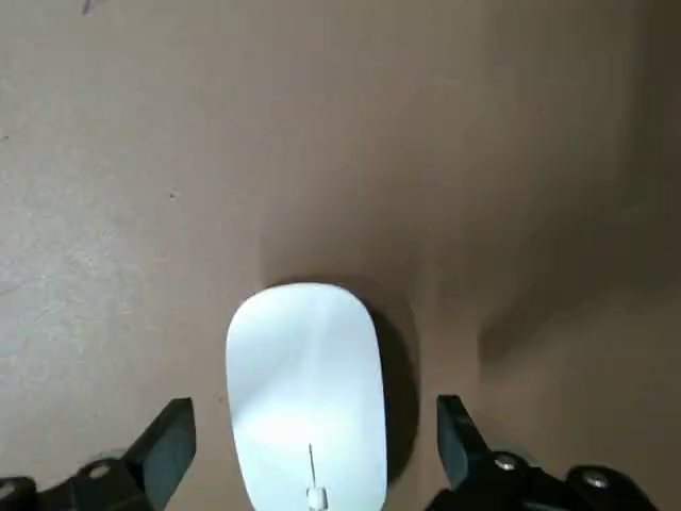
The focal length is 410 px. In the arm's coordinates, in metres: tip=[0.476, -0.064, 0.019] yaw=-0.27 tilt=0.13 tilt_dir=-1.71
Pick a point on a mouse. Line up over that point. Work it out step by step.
Mouse: pixel (305, 389)
Where the gripper would land: (319, 401)
Gap right in the picture ~ -0.005 m
Gap up in the picture ~ 0.007 m
Picture right, in the arm's axes = (cos(yaw), sin(yaw)) = (cos(-0.27), sin(-0.27)) = (0.964, -0.267)
Picture up, in the arm's axes = (-sin(yaw), cos(yaw)) = (0.267, 0.964)
Move = gap right * picture right + gap up * picture up = -0.005 * (0.964, -0.267) + 0.007 * (0.267, 0.964) = (-0.003, 0.008) m
Target = tip + move = (0.476, -0.064) + (-0.003, 0.008) = (0.473, -0.056) m
Distance to move = sqrt((-0.003)**2 + 0.008**2) = 0.009 m
Lined up to begin with (within 0.02 m)? 0.009 < 0.02, so yes
